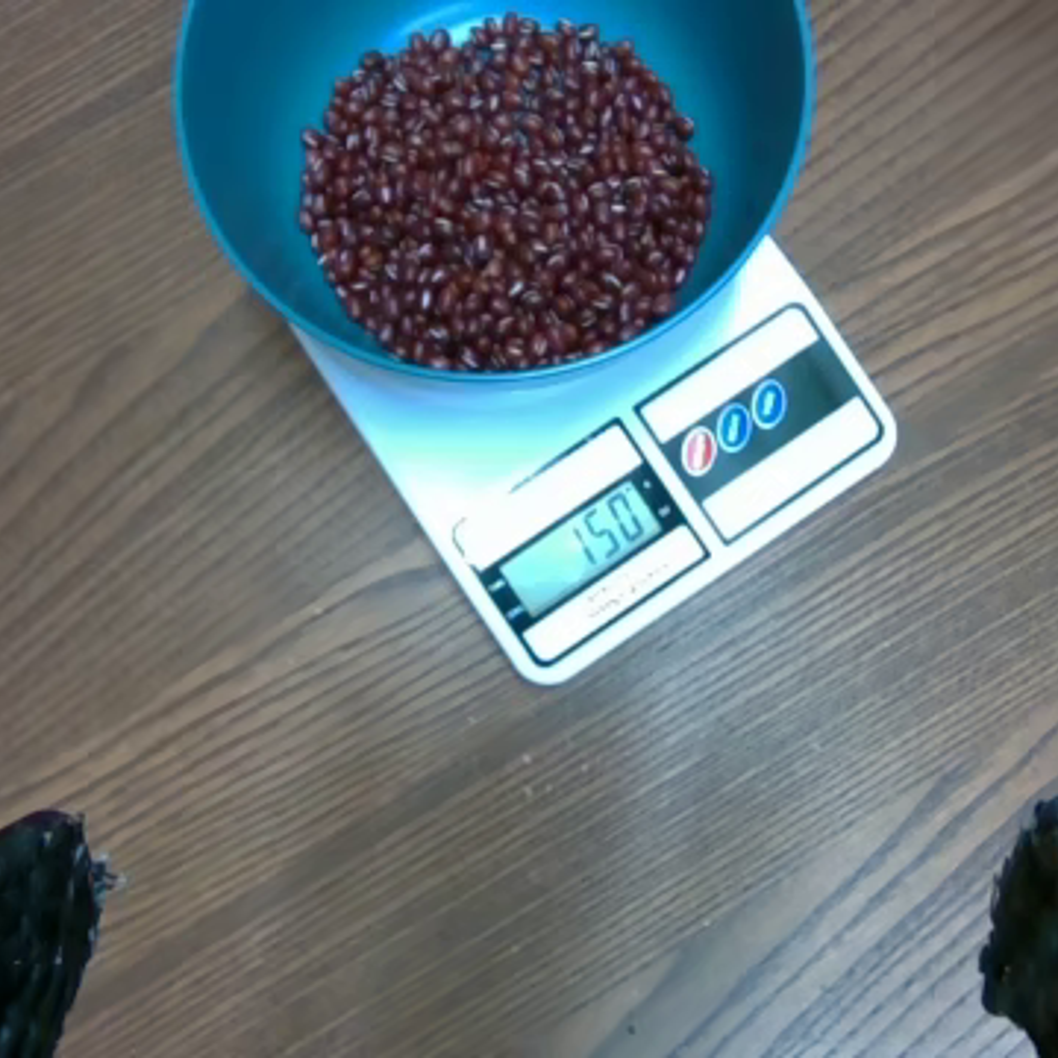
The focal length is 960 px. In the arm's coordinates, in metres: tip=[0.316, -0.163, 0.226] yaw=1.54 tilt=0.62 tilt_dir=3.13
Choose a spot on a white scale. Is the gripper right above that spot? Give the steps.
White scale: at (601, 483)
Where the gripper would land: (565, 745)
Error right in the picture: about 0.010 m
Error up in the picture: about 0.085 m
Picture right, in the arm's axes = (cos(yaw), sin(yaw)) = (cos(1.54), sin(1.54)) = (0.031, 1.000)
Picture up, in the arm's axes = (-sin(yaw), cos(yaw)) = (-1.000, 0.031)
Move = error right * picture right + error up * picture up = 0.010 * (0.031, 1.000) + 0.085 * (-1.000, 0.031) = (-0.085, 0.013) m
New position = tip + move = (0.316, -0.163) + (-0.085, 0.013) = (0.231, -0.150) m
Length of the move = sqrt((-0.085)^2 + 0.013^2) = 0.086 m
Lined up (within 0.02 m)? 0.086 >= 0.02, so no
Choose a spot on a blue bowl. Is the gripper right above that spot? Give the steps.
Blue bowl: at (268, 48)
Where the gripper would land: (565, 745)
Error right in the picture: about -0.089 m
Error up in the picture: about 0.202 m
Picture right, in the arm's axes = (cos(yaw), sin(yaw)) = (cos(1.54), sin(1.54)) = (0.031, 1.000)
Picture up, in the arm's axes = (-sin(yaw), cos(yaw)) = (-1.000, 0.031)
Move = error right * picture right + error up * picture up = -0.089 * (0.031, 1.000) + 0.202 * (-1.000, 0.031) = (-0.205, -0.083) m
New position = tip + move = (0.316, -0.163) + (-0.205, -0.083) = (0.111, -0.246) m
Length of the move = sqrt((-0.205)^2 + (-0.083)^2) = 0.221 m
Lined up (within 0.02 m)? 0.221 >= 0.02, so no
